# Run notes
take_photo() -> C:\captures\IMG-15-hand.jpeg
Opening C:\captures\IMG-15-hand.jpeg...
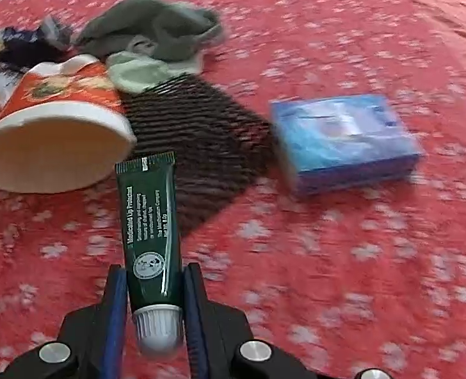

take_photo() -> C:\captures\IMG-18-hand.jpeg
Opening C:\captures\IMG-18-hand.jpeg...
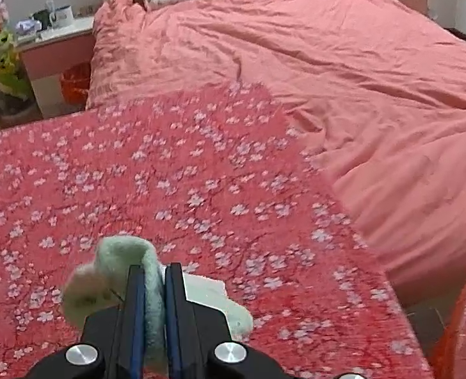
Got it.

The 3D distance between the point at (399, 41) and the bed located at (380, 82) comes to 14.9in.
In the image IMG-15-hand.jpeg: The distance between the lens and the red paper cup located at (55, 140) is 6.3in.
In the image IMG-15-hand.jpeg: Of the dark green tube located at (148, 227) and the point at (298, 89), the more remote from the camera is the point at (298, 89).
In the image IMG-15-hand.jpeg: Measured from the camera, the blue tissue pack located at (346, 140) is 7.2in away.
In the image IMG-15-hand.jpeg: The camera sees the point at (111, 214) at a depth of 7.1in.
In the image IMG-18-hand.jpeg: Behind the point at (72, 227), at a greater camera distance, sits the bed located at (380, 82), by 28.4in.
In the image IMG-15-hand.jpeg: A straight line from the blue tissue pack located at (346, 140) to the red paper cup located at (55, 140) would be 5.3in long.
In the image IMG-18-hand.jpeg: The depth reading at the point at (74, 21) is 70.4in.
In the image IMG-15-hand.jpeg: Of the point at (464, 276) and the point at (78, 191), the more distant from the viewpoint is the point at (78, 191).
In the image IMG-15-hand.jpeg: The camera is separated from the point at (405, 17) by 13.0in.
